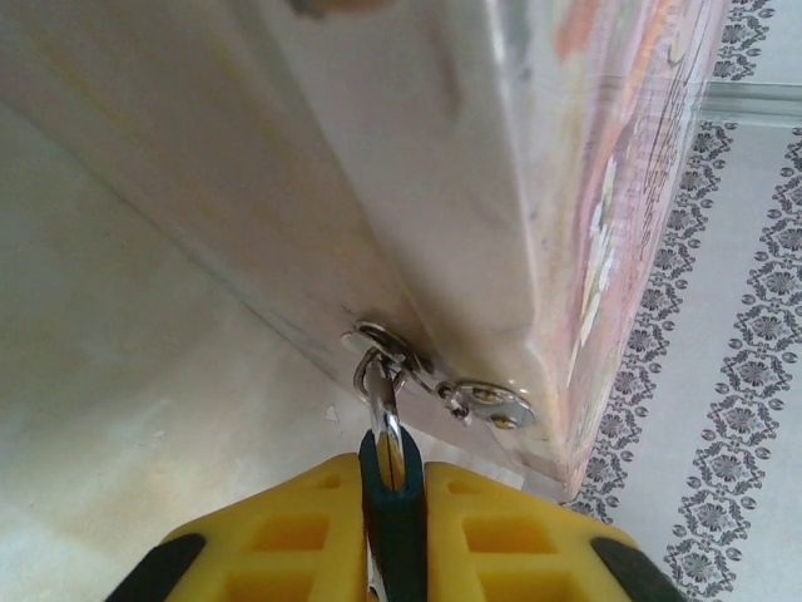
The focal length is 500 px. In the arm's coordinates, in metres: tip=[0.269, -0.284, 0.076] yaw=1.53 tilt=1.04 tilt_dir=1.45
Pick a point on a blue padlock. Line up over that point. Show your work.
Blue padlock: pixel (396, 501)
Where the gripper would land: (182, 380)
Error right in the picture ≈ -0.009 m, after correcting for the viewing angle (in raw pixels, the point is right of the landing spot)
Error up in the picture ≈ 0.011 m, after correcting for the viewing angle (in raw pixels, the point is below the landing spot)
Picture right, in the arm's axes = (cos(yaw), sin(yaw)) = (cos(1.53), sin(1.53)) = (0.041, 0.999)
Picture up, in the arm's axes = (-sin(yaw), cos(yaw)) = (-0.999, 0.041)
Move = error right × picture right + error up × picture up = -0.009 × (0.041, 0.999) + 0.011 × (-0.999, 0.041) = (-0.011, -0.009) m
Target = tip + move = (0.269, -0.284) + (-0.011, -0.009) = (0.258, -0.293) m
Distance to move = √((-0.011)² + (-0.009)²) = 0.014 m
Already lined up (within 0.02 m)? 0.014 < 0.02, so yes
